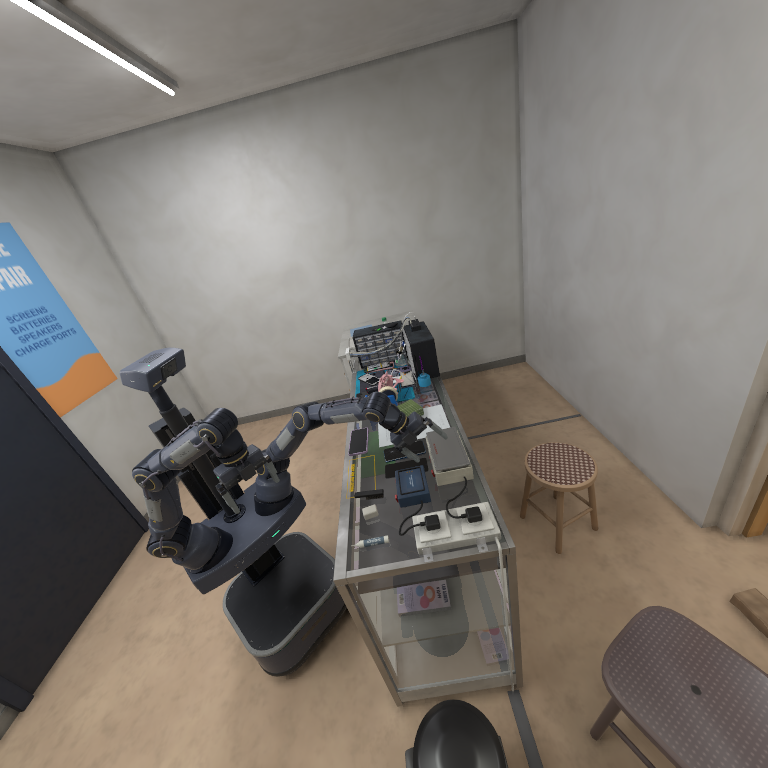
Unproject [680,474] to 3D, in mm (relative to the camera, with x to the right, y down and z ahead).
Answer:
(1487, 454, 1643)

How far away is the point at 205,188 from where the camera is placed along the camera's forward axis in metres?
2.533

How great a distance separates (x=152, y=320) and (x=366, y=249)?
6.730 ft

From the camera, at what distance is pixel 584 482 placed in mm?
1445

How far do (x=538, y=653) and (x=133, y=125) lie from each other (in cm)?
386.0

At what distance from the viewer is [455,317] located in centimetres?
310.5

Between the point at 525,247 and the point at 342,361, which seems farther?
the point at 525,247

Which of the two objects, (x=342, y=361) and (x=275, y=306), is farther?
(x=275, y=306)

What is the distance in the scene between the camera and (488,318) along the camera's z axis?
123.02 inches

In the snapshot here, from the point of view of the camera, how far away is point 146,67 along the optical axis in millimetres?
1598

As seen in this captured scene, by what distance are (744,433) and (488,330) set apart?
6.704 ft

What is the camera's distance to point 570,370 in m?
2.493

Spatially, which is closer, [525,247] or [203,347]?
[525,247]

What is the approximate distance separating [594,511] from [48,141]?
158.94 inches

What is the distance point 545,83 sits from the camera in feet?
6.642

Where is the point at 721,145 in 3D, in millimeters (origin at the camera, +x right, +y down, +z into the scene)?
(1168, -826, 1134)

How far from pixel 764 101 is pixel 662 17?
59.0 centimetres

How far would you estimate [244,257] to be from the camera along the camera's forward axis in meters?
2.775

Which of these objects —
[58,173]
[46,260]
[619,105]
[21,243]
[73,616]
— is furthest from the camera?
[58,173]

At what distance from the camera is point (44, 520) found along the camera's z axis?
5.951 feet

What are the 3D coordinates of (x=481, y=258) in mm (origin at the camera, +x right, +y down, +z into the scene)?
(853, -1098, 2867)

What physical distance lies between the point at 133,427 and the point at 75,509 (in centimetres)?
71.1

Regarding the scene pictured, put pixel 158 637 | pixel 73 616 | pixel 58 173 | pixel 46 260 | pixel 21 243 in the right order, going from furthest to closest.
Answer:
1. pixel 58 173
2. pixel 46 260
3. pixel 21 243
4. pixel 73 616
5. pixel 158 637
